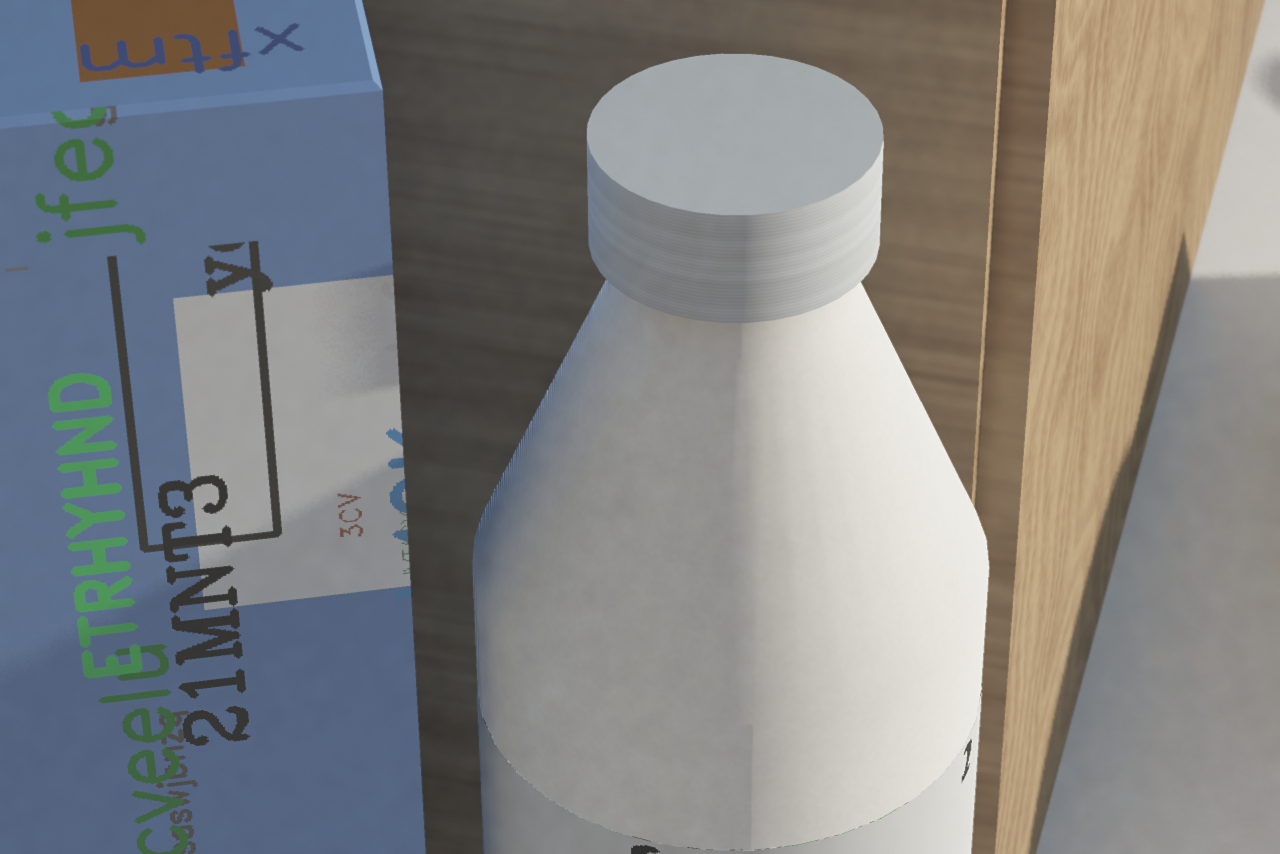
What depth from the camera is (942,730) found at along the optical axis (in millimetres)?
403

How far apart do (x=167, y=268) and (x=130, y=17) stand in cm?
2.5

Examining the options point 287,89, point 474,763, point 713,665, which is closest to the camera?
point 287,89

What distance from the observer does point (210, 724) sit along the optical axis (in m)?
0.399

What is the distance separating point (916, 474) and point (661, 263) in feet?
0.134

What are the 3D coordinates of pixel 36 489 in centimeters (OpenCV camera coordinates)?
(-6.1, 0.6, 37.6)

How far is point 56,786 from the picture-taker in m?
0.401

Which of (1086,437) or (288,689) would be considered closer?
(288,689)

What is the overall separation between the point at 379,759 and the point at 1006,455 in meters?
0.094

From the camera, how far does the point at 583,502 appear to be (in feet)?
1.275

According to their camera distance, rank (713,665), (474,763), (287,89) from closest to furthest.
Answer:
(287,89) → (713,665) → (474,763)

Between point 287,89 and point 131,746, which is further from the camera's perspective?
point 131,746

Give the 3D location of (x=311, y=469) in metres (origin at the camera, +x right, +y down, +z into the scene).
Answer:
(-0.034, 0.004, 0.381)

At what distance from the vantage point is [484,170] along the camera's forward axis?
0.446 m

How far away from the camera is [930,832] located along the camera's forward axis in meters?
0.411

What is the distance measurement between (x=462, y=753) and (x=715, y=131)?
5.97 inches

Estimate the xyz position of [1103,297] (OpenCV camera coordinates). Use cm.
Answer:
(6.5, -1.8, 52.0)

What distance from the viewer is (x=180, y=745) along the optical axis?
1.313 feet

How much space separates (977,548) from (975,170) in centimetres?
4.8

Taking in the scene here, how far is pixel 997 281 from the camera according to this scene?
0.440m

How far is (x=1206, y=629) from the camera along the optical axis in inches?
23.31

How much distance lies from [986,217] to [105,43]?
0.381 feet
